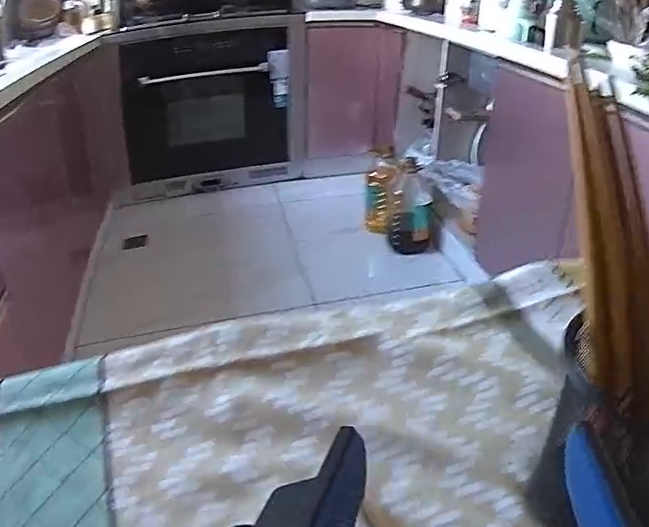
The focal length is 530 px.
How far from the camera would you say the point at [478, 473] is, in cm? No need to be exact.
25 cm
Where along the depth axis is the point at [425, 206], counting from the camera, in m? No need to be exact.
1.87 m
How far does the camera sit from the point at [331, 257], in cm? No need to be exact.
193 cm
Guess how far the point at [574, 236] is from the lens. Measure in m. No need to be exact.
1.09 m
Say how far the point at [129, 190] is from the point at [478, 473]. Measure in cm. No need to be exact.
237 cm
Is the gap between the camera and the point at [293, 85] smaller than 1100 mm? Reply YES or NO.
NO
